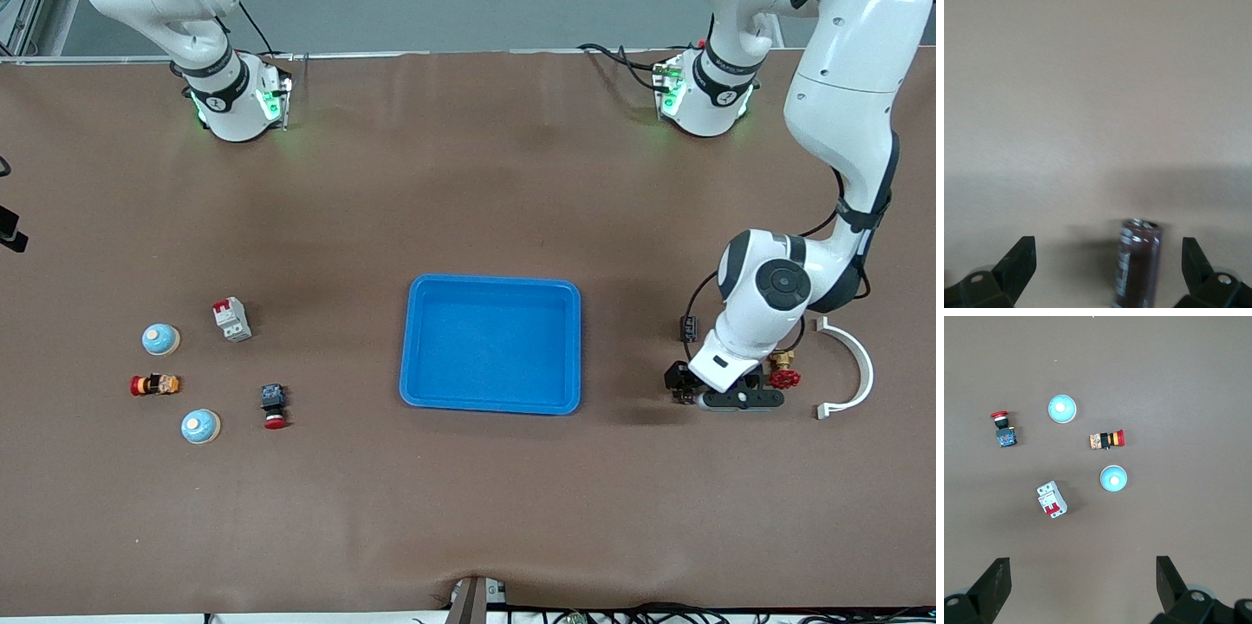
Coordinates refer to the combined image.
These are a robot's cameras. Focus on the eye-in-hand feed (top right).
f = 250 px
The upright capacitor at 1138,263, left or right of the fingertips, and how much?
To be in line with the upright capacitor at 1138,263, the fingertips should slide 1.9 cm right.
